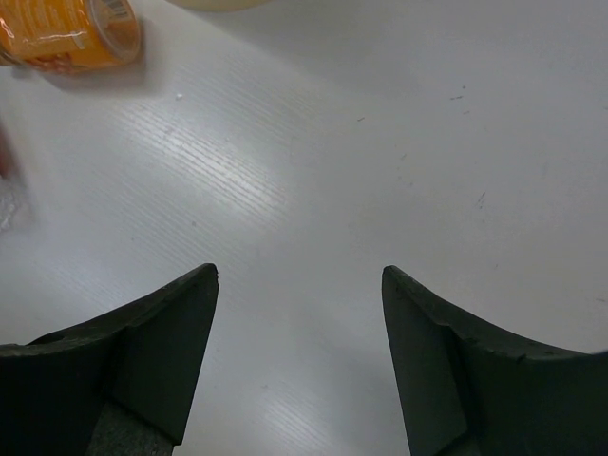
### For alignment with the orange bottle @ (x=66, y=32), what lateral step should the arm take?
Approximately 168 millimetres to the left.

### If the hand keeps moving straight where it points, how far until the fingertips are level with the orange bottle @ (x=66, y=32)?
The orange bottle @ (x=66, y=32): 188 millimetres.

